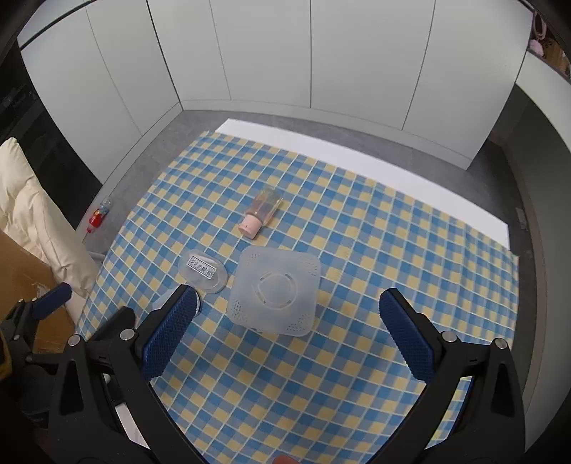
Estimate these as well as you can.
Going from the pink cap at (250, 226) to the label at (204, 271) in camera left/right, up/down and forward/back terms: 4.7 centimeters left, 4.7 centimeters down and 1.6 centimeters back.
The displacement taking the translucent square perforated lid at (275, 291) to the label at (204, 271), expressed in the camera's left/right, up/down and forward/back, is 7.5 centimeters left, 1.1 centimeters up and 2.3 centimeters forward.
